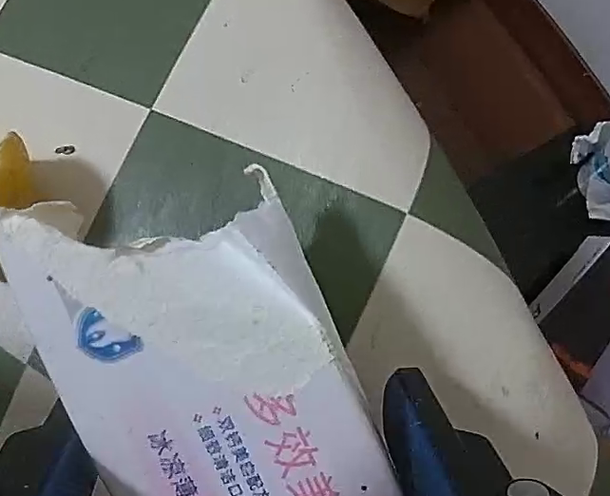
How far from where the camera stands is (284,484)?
8.9 centimetres

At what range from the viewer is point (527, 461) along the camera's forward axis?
0.132 m

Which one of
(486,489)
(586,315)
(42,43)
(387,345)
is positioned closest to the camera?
(486,489)

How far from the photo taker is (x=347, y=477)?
3.54 inches

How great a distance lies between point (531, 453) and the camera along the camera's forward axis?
13.2 cm

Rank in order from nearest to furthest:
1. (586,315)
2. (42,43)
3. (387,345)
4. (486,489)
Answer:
(486,489), (387,345), (42,43), (586,315)

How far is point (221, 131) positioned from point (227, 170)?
0.011 m

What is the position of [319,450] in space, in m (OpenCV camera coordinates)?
(0.003, 0.033, 0.091)

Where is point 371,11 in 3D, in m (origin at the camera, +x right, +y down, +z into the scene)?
(0.077, -0.257, 0.605)

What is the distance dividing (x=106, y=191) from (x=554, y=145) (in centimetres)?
50.9

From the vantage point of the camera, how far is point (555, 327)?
44.3cm

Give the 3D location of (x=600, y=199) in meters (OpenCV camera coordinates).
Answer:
(0.271, -0.042, 0.489)

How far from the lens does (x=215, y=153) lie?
0.151 metres

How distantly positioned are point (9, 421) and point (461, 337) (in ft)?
0.402

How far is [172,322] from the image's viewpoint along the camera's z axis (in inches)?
3.71

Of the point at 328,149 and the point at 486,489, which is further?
the point at 328,149

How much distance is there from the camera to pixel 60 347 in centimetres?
9.3

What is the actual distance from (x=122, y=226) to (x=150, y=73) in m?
0.045

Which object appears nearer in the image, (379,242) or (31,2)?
(379,242)

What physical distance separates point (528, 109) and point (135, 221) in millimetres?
523

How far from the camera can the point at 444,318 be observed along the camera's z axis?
5.46 inches

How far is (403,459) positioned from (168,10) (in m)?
0.136

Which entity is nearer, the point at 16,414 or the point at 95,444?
the point at 95,444
